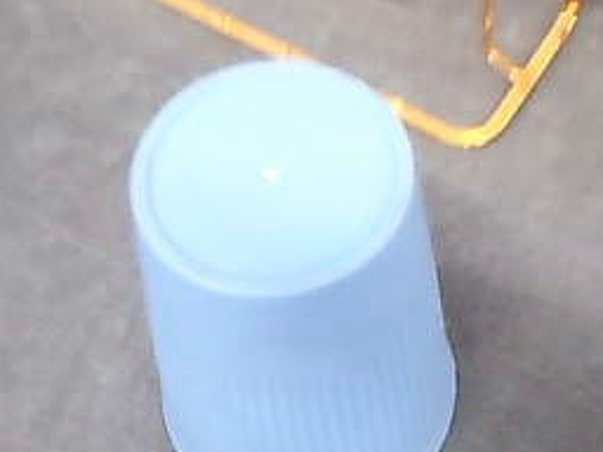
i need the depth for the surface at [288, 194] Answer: 8.1 inches
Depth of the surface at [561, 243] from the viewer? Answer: 12.4 inches
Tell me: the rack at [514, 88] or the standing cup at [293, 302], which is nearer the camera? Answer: The standing cup
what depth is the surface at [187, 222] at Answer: 8.0 inches
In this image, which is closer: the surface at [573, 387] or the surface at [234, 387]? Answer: The surface at [234, 387]
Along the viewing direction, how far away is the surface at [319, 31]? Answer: 14.3 inches
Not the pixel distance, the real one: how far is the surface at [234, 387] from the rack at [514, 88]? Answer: 6.4 inches
